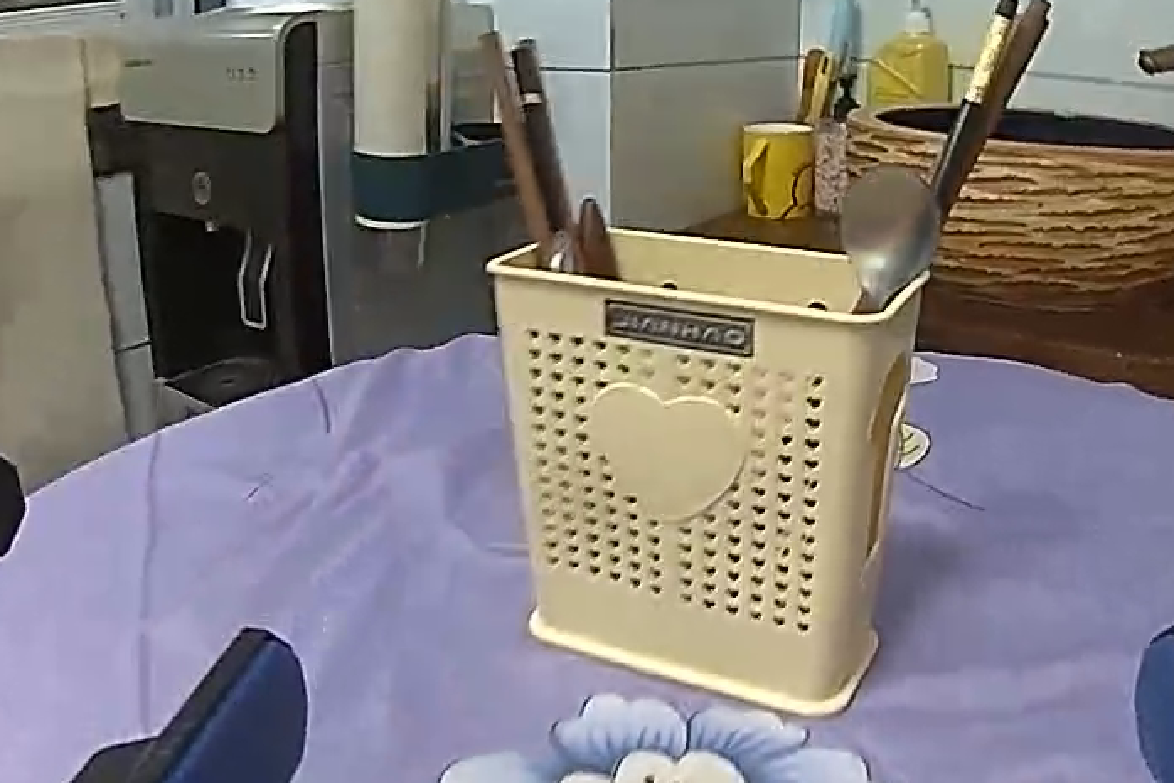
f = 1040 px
Along the camera's viewing axis, the metal spoon @ column 890, row 224 is 35.2 cm out.
The real width of the cream perforated utensil holder is roughly 13.7 cm.
A straight line from the metal spoon @ column 890, row 224 to the cream perforated utensil holder @ column 703, row 413 would be 9.1 cm long.
From where the picture was taken, the cream perforated utensil holder is about 33.9 cm away.
